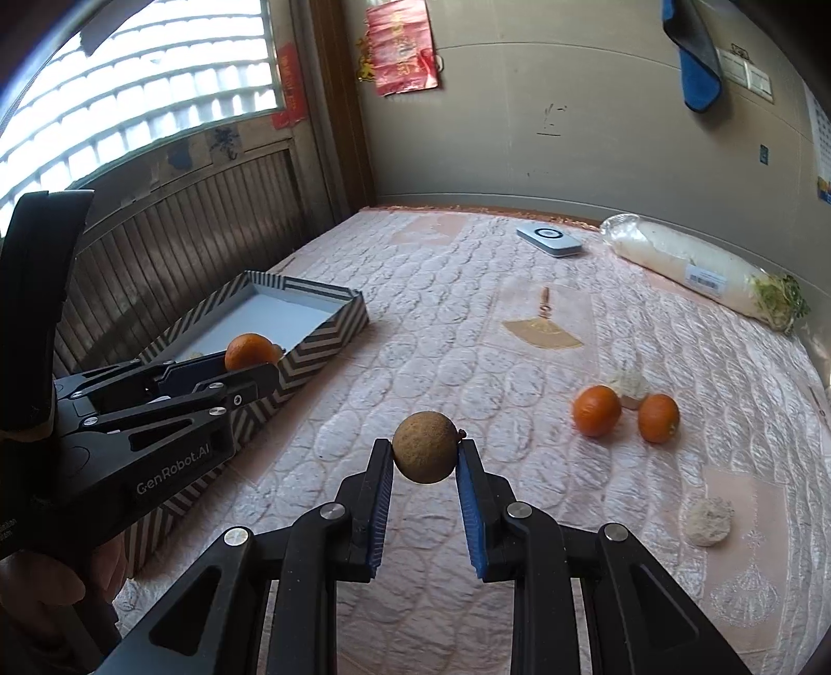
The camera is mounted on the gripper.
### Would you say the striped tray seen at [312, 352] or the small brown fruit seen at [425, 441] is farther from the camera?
the striped tray

